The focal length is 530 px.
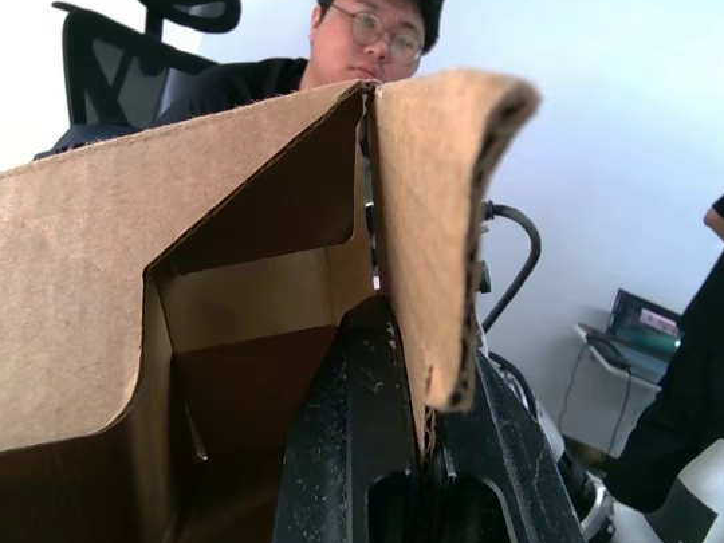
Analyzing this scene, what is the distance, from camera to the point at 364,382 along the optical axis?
0.068 meters

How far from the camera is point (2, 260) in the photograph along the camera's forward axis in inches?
3.17

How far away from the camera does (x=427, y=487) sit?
6.3 cm

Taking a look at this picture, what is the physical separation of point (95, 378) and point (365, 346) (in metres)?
0.037

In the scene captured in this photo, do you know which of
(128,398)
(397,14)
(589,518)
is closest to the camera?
(128,398)

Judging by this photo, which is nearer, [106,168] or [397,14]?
[106,168]

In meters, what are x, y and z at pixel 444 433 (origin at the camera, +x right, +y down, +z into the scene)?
(0.010, 0.019, 0.063)

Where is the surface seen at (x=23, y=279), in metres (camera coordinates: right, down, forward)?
(-0.052, 0.001, 0.078)

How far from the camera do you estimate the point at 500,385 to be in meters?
0.071

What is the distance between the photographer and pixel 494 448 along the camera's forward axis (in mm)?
62

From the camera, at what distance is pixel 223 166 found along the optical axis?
7.6 cm

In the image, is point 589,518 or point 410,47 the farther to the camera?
point 410,47

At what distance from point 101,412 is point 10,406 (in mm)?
14

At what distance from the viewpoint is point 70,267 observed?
0.077m

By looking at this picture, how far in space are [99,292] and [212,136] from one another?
2.8 centimetres

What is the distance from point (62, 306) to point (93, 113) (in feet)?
3.481

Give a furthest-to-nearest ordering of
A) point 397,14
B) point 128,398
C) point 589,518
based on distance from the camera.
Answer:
point 397,14 > point 589,518 > point 128,398

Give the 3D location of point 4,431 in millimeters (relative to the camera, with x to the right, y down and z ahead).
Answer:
(-48, 21, 68)

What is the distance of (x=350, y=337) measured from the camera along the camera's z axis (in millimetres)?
75

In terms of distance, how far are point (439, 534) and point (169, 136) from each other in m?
0.068

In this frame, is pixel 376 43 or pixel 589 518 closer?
pixel 589 518

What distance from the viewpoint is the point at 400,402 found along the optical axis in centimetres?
6.6
